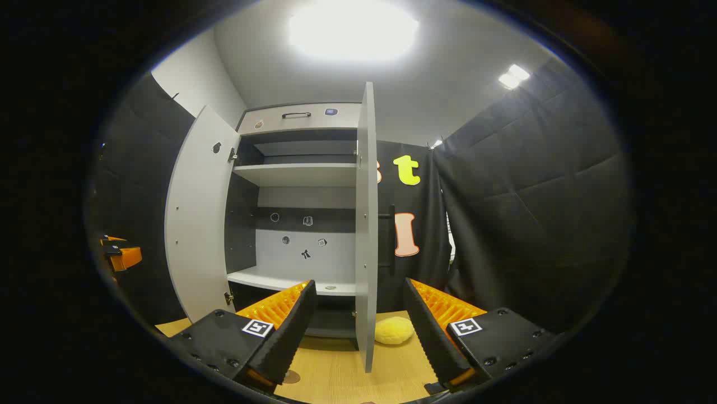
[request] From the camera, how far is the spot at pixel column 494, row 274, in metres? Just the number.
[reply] 0.640
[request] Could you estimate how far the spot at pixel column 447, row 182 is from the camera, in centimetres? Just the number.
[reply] 111.4
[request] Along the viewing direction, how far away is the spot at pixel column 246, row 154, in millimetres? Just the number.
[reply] 632
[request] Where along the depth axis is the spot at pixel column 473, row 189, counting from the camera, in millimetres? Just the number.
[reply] 849
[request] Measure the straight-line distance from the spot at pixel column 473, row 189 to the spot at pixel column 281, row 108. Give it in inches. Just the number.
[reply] 42.4
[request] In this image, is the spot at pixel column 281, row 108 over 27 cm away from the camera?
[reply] Yes
